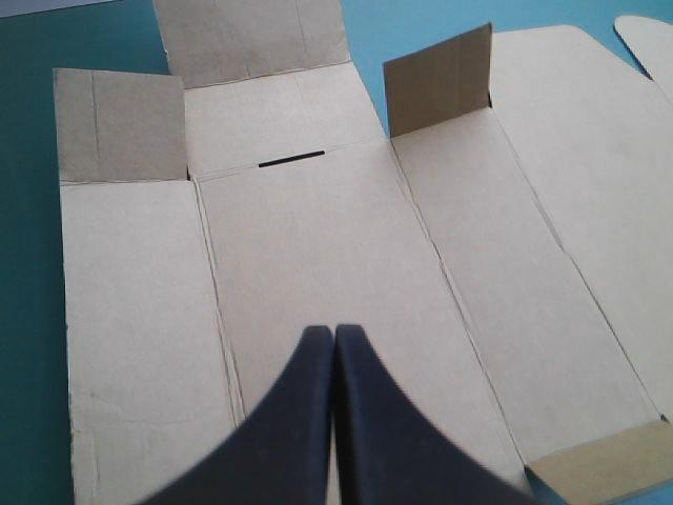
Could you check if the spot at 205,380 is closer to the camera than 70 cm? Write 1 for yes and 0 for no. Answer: 1
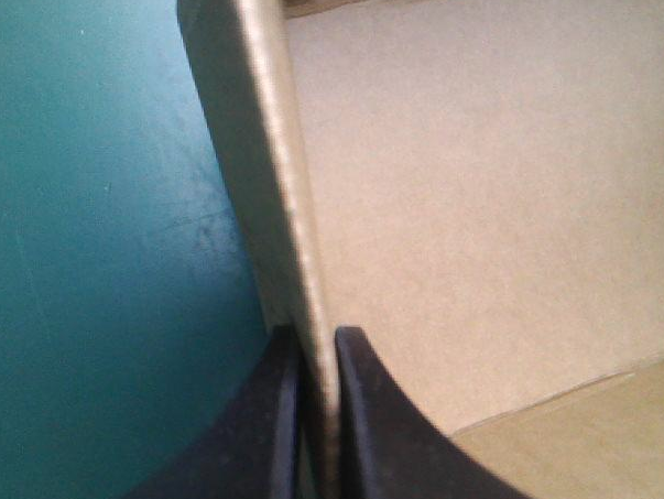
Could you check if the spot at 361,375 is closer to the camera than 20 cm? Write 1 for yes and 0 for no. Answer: 1
